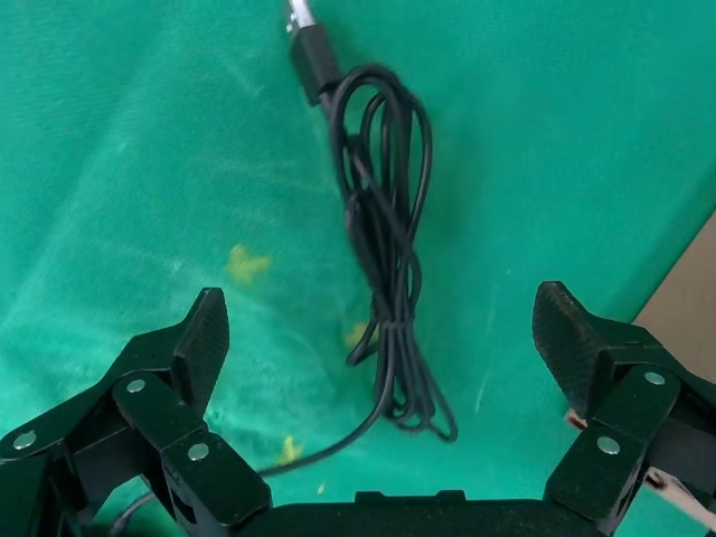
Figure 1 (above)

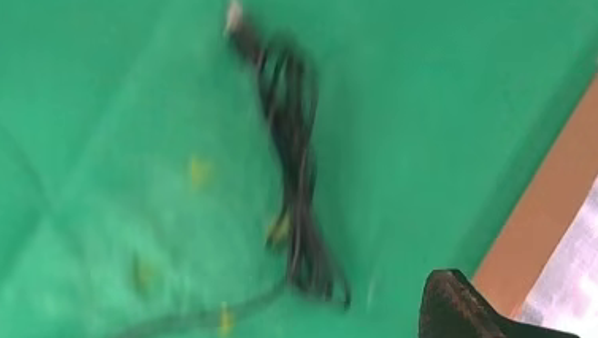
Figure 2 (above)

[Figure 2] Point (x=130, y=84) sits three hundred thirteen millimetres from the camera.
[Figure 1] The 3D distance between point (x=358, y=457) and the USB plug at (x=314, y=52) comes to one hundred sixty-one millimetres.
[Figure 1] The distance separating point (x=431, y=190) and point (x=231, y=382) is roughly one hundred two millimetres.
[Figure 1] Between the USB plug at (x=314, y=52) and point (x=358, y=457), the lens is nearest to the USB plug at (x=314, y=52).
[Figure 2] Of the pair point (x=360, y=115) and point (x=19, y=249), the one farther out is point (x=360, y=115).
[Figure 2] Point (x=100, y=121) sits three hundred eight millimetres from the camera.
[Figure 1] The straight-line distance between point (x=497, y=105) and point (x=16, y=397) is one hundred ninety-two millimetres.
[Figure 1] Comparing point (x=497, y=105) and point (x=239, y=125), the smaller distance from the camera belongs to point (x=239, y=125).
